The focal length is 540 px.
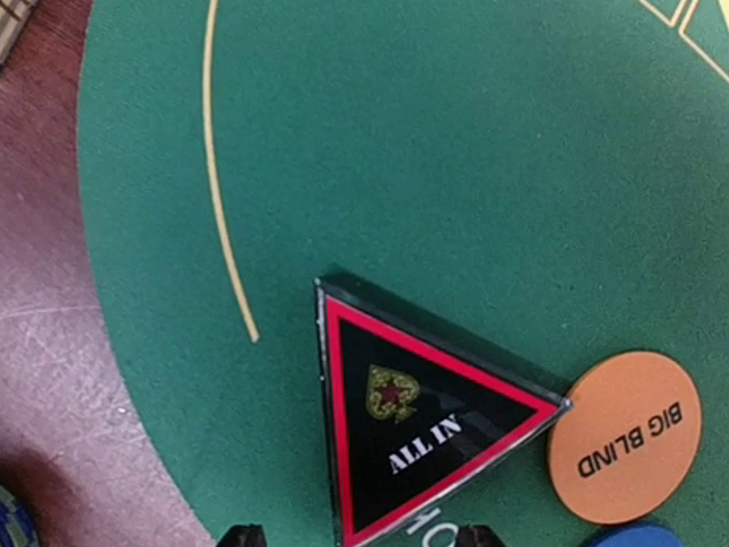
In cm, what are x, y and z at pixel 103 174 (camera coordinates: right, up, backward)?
(-6.6, 2.5, -12.2)

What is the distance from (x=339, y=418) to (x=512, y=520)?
57mm

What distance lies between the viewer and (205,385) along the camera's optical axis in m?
0.124

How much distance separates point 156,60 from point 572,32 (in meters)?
0.112

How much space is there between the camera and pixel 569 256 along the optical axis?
0.130m

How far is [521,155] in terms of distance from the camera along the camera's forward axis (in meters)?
0.129

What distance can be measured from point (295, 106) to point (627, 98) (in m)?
0.091

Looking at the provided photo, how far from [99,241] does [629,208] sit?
137mm

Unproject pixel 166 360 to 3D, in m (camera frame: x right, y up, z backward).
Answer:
(-0.048, -0.021, -0.123)

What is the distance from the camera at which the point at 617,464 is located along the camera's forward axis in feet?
0.416

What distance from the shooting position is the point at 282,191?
0.411 feet

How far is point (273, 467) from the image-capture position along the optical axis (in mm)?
125

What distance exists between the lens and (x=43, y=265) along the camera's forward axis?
0.404 ft

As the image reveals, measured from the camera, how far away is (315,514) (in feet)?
0.411

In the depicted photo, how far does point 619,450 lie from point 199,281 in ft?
0.384

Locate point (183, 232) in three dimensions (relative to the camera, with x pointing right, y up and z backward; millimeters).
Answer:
(-44, 10, -124)

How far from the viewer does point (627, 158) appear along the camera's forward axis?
13.1 centimetres

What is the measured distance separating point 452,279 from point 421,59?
56mm
